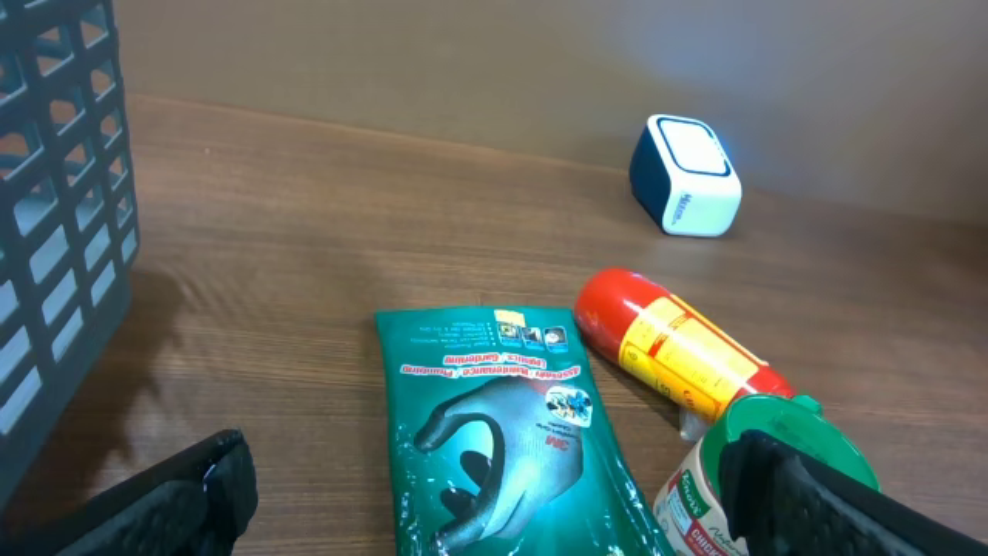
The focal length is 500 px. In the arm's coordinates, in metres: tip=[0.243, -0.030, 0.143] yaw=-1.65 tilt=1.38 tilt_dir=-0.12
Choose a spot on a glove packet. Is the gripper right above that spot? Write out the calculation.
Glove packet: at (510, 433)
Spot straight below the gripper: below the picture
Gap right in the picture ~ 0.037 m
Gap up in the picture ~ 0.109 m
Picture right, in the arm's axes = (cos(yaw), sin(yaw)) = (cos(-1.65), sin(-1.65)) = (-0.079, -0.997)
Picture up, in the arm's axes = (-sin(yaw), cos(yaw)) = (0.997, -0.079)
Move = gap right * picture right + gap up * picture up = 0.037 * (-0.079, -0.997) + 0.109 * (0.997, -0.079) = (0.106, -0.045) m
New position = tip + move = (0.243, -0.030) + (0.106, -0.045) = (0.349, -0.075) m
Distance to move = sqrt(0.106**2 + (-0.045)**2) = 0.115 m
Lined up (within 0.02 m)? 0.115 >= 0.02, so no
